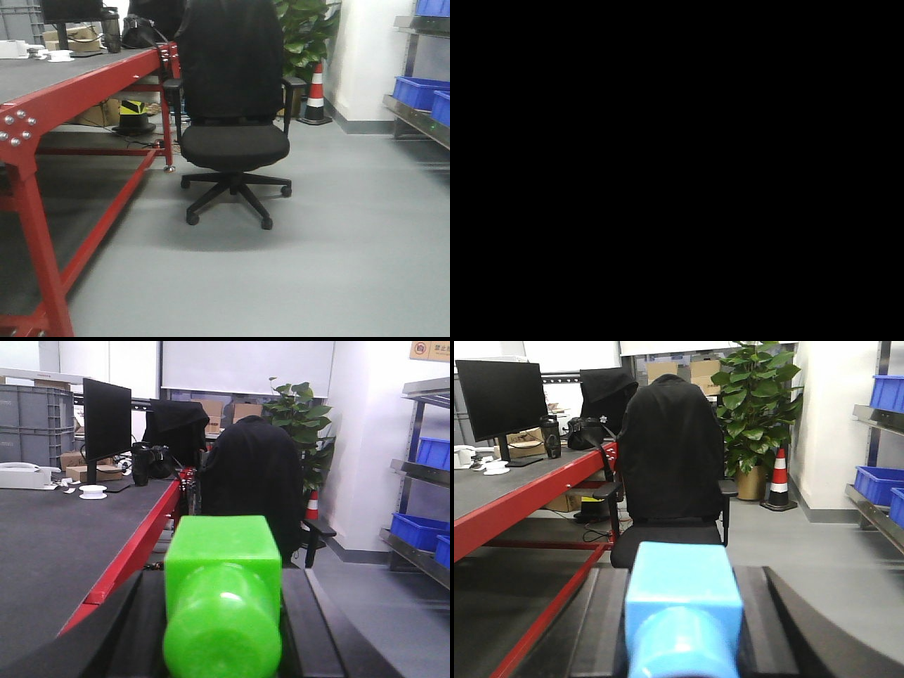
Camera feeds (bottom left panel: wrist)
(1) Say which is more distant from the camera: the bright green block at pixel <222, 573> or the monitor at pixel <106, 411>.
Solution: the monitor
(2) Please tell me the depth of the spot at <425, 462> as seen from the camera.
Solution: roughly 213.0 cm
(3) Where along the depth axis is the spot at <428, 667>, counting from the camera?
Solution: roughly 167.6 cm
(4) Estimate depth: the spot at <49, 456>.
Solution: roughly 189.1 cm
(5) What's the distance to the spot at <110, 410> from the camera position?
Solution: roughly 149.2 cm
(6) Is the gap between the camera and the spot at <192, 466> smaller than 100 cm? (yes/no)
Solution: no
